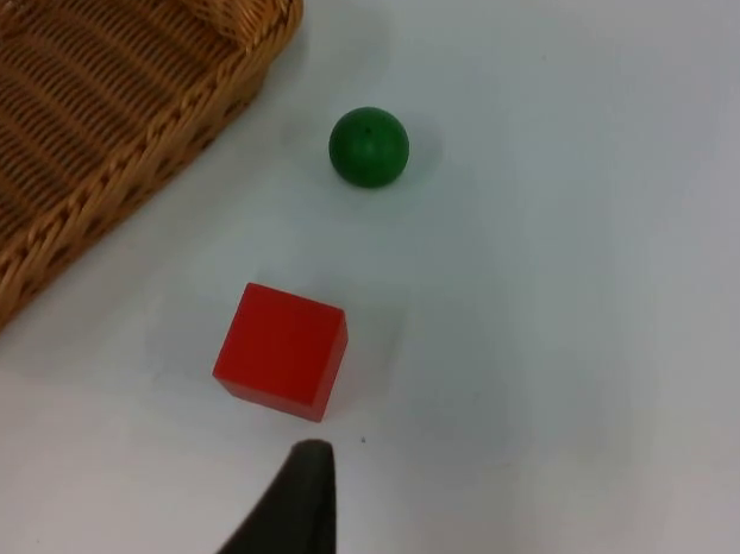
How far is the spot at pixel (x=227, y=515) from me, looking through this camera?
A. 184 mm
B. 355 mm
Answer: B
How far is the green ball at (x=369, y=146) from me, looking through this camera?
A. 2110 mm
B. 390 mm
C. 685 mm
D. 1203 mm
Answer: B
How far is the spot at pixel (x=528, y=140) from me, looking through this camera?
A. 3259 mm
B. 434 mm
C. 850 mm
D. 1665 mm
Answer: B
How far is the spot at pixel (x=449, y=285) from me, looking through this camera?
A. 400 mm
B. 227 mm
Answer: A
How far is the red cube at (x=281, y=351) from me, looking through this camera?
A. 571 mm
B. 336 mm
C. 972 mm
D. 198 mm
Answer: B
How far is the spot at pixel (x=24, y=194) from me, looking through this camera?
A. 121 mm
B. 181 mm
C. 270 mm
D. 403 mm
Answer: D
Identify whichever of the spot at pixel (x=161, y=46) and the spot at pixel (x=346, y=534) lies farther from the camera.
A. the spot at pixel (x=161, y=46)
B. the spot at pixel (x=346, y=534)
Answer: A
